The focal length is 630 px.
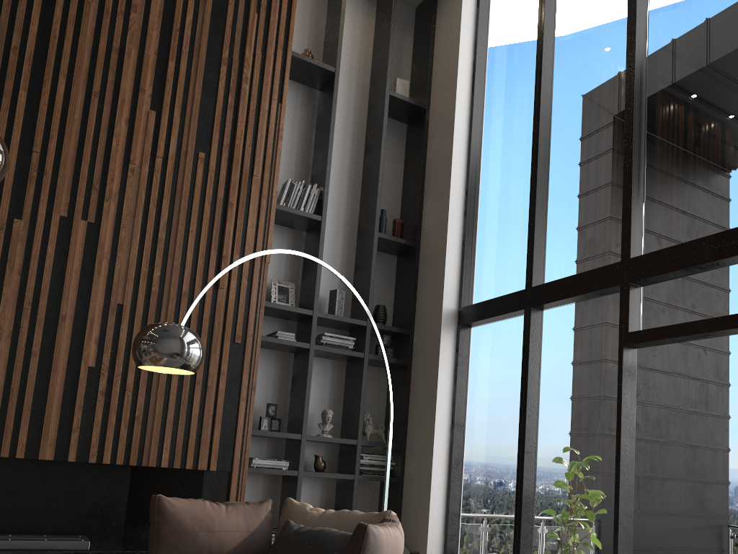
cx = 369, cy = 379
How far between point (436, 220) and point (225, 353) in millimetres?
2261

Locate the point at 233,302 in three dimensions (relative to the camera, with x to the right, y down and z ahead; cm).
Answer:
(-101, -58, 471)

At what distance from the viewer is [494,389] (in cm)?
502

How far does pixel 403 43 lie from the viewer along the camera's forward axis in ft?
20.7

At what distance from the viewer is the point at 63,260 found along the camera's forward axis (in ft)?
13.8

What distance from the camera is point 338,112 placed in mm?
5866

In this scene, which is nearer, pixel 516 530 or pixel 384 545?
pixel 384 545

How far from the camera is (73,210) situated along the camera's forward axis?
4.25m

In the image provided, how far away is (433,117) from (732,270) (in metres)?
3.38

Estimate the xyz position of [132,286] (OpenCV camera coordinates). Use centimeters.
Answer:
(-164, -65, 437)

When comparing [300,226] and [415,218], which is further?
[415,218]

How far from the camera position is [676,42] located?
3923 mm

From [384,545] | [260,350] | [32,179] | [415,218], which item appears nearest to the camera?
[384,545]

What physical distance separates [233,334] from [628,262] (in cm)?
277

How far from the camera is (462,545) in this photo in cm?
511

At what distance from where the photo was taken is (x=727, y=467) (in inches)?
316

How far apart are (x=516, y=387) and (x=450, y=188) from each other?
189 cm

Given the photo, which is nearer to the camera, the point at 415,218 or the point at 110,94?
the point at 110,94

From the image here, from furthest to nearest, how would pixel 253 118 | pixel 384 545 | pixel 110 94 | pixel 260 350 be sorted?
pixel 260 350, pixel 253 118, pixel 110 94, pixel 384 545

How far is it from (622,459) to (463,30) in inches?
163

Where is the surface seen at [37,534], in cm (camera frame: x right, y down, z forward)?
(-231, 107, 439)

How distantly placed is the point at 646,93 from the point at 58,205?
12.8 feet

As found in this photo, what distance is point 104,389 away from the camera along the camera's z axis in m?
4.24
